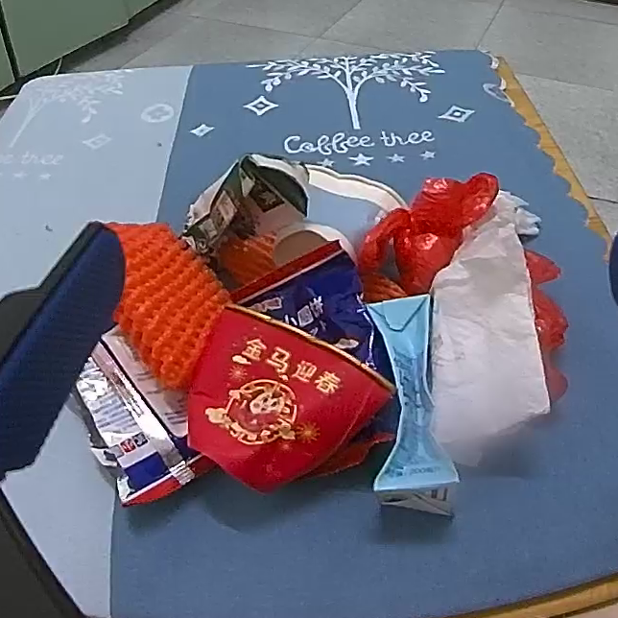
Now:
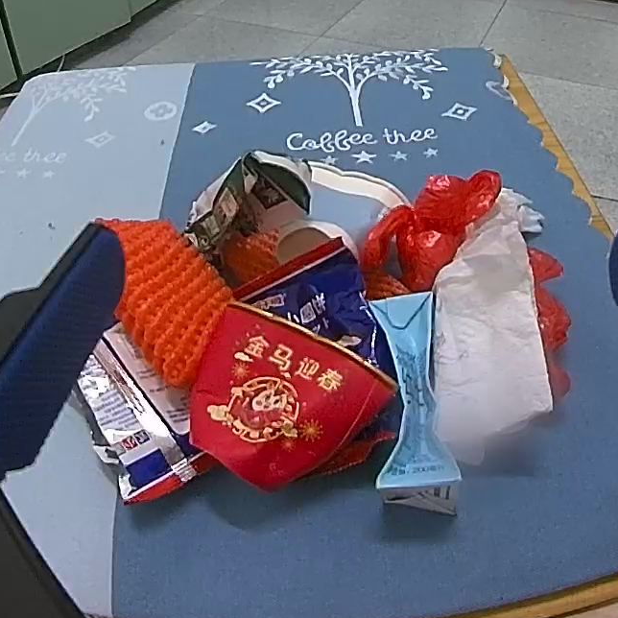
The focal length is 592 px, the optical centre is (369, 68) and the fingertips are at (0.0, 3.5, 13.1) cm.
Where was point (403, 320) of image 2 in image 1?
[400, 322]
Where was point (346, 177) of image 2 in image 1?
[343, 179]
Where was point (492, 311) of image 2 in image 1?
[488, 313]
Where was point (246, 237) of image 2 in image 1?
[243, 239]
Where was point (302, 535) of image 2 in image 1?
[299, 537]
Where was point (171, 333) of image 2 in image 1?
[168, 335]
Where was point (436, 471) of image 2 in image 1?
[433, 473]
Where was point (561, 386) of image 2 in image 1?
[558, 387]
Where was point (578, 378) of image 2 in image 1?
[574, 379]
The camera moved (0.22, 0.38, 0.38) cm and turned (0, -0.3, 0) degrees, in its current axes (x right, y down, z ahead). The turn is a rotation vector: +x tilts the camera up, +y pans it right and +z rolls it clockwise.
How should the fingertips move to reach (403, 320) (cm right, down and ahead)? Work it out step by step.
Match in image 1: (400, 322)
Lens distortion: too large to triangulate
Depth ≈ 29.6 cm
Right of the camera ≈ 1.8 cm
Down from the camera ≈ 13.5 cm
From the fingertips = (right, down, depth) - fingertips = (1.8, 13.5, 29.6) - (0.0, 3.5, 13.1) = (1.8, 10.0, 16.5) cm
Would the fingertips close on that exact spot? no
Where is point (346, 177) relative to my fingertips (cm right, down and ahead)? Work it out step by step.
Match in image 1: (343, 179)
Lens distortion: small
Corrected for the turn = (343, 179) rotated by (0, 0.3, 0) degrees = (346, 179)
Disparity in y = 179 - 177 = 2 px, too small to triangulate
Depth ≈ 39.3 cm
Right of the camera = (x - centre x) * depth / focal length = (346 - 369) * 39.3 / 592 = -1.5 cm
Down from the camera = (y - centre y) * depth / focal length = (177 - 68) * 39.3 / 592 = 7.2 cm
From the fingertips = (right, down, depth) - fingertips = (-1.5, 7.2, 39.3) - (0.0, 3.5, 13.1) = (-1.5, 3.7, 26.2) cm
Would the fingertips close on that exact spot? no
